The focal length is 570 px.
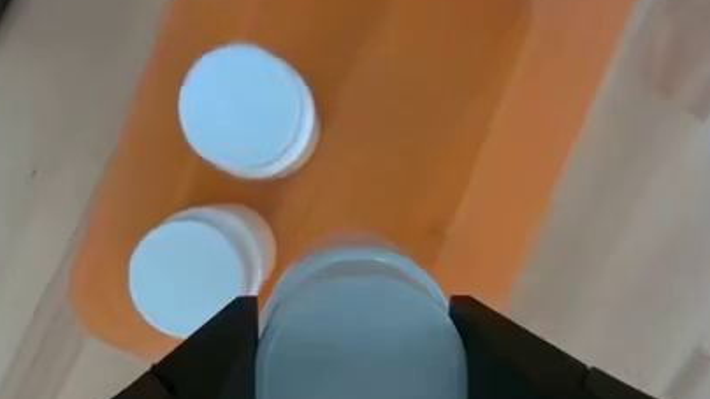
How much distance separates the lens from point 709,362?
0.25 meters

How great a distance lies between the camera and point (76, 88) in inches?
9.49

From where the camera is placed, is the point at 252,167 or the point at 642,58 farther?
the point at 642,58

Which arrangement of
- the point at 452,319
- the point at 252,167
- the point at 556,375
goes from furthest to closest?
the point at 252,167 > the point at 452,319 > the point at 556,375

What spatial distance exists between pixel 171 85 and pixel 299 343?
0.18 metres

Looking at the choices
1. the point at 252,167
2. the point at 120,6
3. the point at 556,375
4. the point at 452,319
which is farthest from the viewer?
the point at 120,6

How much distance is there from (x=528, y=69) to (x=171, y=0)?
15.3 cm

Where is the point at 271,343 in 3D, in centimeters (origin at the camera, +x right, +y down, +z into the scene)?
(-1.3, 2.3, 9.0)

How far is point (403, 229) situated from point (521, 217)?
5.0 centimetres

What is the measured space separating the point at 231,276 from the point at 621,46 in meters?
0.19

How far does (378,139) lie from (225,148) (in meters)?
0.09

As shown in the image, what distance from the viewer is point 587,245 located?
0.25 meters

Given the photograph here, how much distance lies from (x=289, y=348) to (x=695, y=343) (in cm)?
23.0

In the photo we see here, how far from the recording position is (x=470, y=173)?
24.9 centimetres

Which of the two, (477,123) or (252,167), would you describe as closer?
(252,167)

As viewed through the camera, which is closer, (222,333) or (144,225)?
(222,333)

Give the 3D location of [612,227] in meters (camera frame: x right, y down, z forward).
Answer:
(0.109, 0.012, 0.252)

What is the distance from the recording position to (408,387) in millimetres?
90

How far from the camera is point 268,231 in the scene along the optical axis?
23.8cm

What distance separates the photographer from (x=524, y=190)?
250 millimetres

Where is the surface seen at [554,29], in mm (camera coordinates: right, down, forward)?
(83, -71, 250)

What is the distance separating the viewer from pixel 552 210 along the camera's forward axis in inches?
9.91

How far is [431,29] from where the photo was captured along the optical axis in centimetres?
24.7
